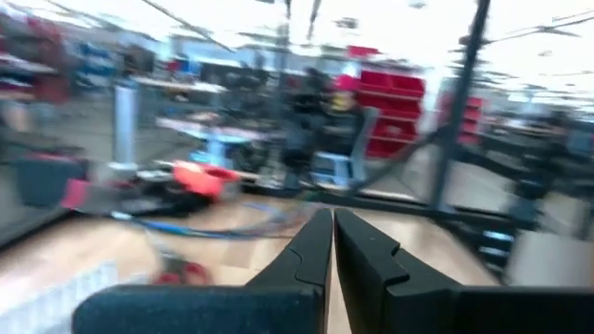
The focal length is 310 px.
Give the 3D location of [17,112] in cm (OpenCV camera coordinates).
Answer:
(-302.3, -59.5, 337.3)

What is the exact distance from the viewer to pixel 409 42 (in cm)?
363.3

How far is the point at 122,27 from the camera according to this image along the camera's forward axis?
12.043 feet

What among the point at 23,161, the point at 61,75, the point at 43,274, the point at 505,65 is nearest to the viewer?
the point at 43,274

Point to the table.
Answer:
(321, 313)

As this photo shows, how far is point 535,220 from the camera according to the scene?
2.504 feet

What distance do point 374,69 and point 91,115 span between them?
356.8cm

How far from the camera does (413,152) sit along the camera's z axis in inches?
29.51

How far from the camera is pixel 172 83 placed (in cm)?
361.0

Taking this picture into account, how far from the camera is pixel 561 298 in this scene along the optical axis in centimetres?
3.3

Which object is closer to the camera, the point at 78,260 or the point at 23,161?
the point at 78,260

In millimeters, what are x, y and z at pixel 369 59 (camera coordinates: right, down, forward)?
(861, -1280, 3676)

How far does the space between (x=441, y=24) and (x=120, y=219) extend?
4.055 metres

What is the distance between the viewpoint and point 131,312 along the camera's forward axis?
35 mm

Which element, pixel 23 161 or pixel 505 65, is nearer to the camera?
pixel 23 161

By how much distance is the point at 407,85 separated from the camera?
3.709 m

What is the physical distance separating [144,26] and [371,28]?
2.681 meters

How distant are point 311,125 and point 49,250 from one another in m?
0.467
